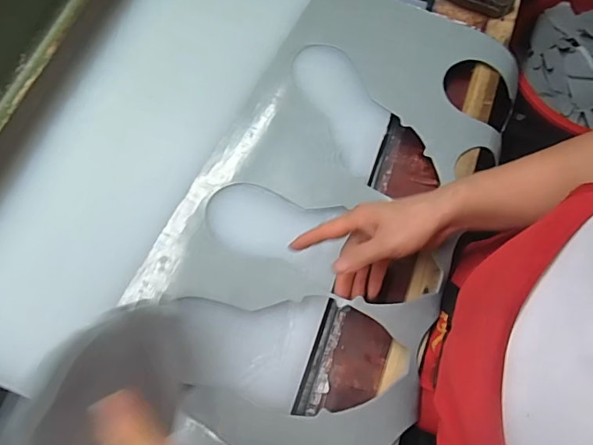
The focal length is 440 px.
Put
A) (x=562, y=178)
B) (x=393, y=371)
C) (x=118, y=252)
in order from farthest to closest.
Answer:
(x=118, y=252)
(x=393, y=371)
(x=562, y=178)

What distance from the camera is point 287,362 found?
435 millimetres

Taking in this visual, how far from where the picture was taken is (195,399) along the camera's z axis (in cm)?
42.6

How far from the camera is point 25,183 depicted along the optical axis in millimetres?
517

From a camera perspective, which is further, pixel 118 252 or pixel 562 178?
pixel 118 252

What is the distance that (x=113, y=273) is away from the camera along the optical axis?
549mm

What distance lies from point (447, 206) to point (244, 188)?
0.755 feet

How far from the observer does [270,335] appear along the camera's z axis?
446 mm

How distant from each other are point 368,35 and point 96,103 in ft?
1.129

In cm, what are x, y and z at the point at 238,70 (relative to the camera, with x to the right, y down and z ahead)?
(-7.3, -19.4, 55.6)

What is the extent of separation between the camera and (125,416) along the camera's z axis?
27.1 centimetres

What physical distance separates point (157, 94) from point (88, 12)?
0.385ft

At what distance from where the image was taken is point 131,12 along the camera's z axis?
20.75 inches

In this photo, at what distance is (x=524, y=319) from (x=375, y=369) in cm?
24.8

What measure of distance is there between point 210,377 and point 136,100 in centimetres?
33.1

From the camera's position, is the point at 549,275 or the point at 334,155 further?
the point at 334,155

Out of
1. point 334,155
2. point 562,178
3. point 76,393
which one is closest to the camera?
point 76,393

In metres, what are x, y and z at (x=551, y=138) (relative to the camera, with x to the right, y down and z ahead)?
(0.607, -0.200, 0.994)

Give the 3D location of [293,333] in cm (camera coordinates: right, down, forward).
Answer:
(-0.2, 10.9, 44.2)

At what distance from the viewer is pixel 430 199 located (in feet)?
1.223

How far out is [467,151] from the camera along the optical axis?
1.641 feet

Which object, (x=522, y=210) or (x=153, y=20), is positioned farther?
(x=153, y=20)

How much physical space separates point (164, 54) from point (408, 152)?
0.321 meters
